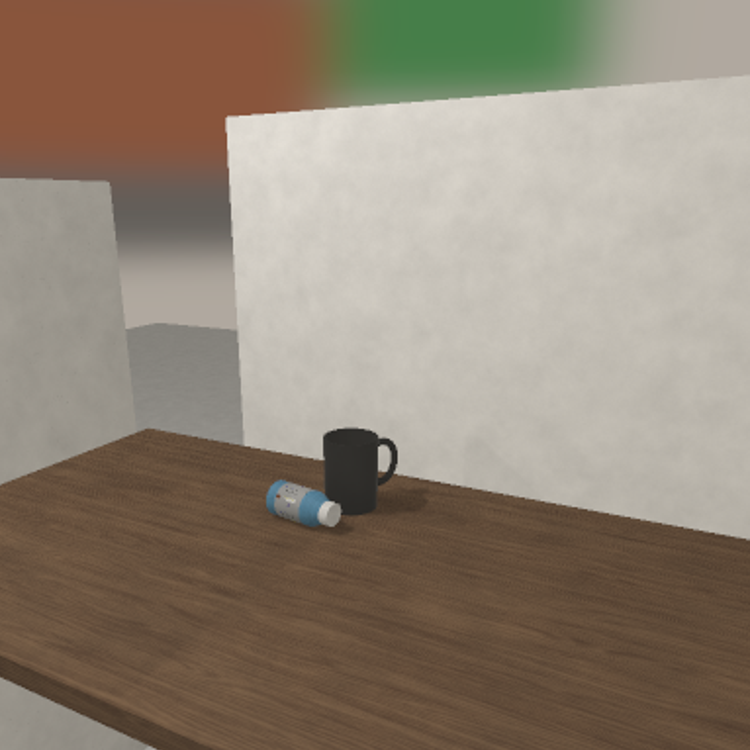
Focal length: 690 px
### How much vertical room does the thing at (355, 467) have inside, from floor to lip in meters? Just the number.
0.092

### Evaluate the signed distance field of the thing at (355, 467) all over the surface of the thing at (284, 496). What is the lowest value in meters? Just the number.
0.020

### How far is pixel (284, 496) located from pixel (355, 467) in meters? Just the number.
0.098

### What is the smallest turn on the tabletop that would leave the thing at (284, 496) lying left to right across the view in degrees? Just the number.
35

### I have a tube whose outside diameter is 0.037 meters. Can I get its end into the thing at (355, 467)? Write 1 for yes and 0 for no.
1

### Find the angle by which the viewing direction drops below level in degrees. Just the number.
13

